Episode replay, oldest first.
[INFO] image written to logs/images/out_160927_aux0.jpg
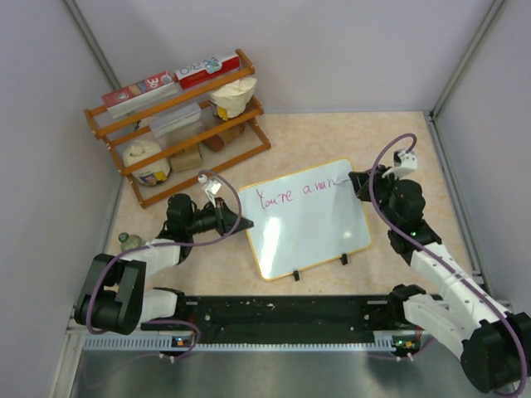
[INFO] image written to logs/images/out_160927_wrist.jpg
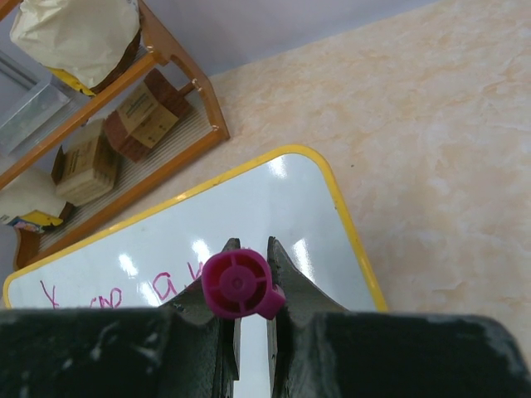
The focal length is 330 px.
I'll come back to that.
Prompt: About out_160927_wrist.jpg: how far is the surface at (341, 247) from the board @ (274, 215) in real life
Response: 46 mm.

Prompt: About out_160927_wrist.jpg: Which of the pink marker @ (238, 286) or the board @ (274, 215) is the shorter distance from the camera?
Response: The pink marker.

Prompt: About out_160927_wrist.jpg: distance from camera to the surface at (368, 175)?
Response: 375 mm.

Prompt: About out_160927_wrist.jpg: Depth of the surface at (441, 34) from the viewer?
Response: 415 mm.

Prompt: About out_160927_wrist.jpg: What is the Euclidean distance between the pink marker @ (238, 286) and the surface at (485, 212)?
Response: 307 mm.

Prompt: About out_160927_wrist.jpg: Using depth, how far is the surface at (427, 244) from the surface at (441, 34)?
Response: 288 mm.

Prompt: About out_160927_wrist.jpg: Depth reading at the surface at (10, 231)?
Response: 708 mm.

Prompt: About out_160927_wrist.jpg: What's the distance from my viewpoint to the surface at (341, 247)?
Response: 196 mm.

